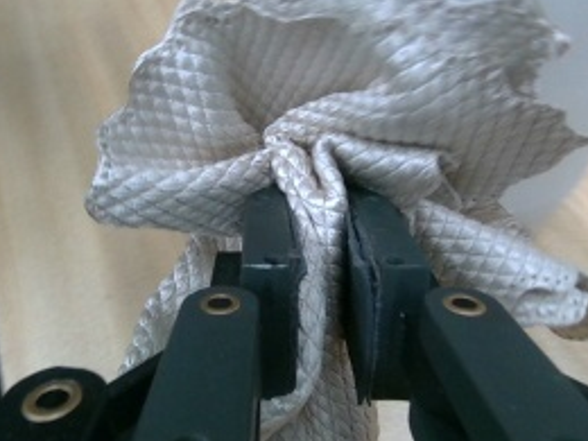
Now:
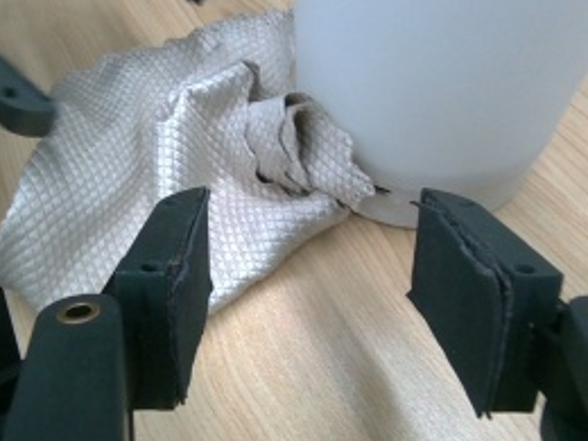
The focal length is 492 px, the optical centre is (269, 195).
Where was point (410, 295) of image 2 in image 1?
hidden
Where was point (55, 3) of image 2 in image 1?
[65, 0]
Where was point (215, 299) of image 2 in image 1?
hidden
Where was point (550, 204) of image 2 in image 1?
[581, 245]
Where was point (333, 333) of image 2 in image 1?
hidden
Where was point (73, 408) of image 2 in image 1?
on the gripper
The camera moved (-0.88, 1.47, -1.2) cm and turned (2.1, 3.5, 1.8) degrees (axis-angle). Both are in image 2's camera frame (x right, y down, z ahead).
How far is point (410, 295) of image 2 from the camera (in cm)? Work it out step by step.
Same point in image 1: hidden, so can't triangulate
Estimated depth ≈ 11.1 cm
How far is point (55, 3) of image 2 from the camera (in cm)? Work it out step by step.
Same point in image 1: (65, 0)
Lens distortion: small
With the camera's turn undone = (65, 0) rotated by (-2.1, -3.5, -1.8) degrees = (26, 22)
Parallax in x = 26 - 55 = -29 px
Pixels from centre = 26 - 269 = -243 px
Depth = (focal length * move right - pixels from centre * move ahead) / parallax = (492 * (-0.88) - (-243) * (-1.2)) / (-29) = (-432.96 - 291.6) / (-29) = -724.56 / (-29) = 25.0 cm
